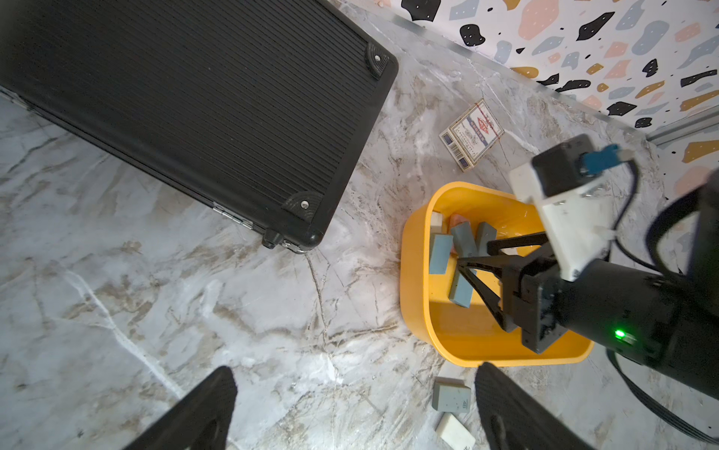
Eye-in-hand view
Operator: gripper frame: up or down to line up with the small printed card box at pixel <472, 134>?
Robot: up
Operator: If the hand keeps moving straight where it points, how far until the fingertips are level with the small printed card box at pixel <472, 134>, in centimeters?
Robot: 29 cm
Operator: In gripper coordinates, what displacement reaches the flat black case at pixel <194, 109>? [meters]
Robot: 0.12 m left, then 0.08 m up, then 0.14 m forward
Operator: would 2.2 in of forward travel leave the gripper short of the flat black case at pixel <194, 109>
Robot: yes
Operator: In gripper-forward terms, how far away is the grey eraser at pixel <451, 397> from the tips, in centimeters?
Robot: 11 cm
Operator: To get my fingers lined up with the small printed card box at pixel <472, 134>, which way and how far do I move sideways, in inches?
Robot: 6 in right
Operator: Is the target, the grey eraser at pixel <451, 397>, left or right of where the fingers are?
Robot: right
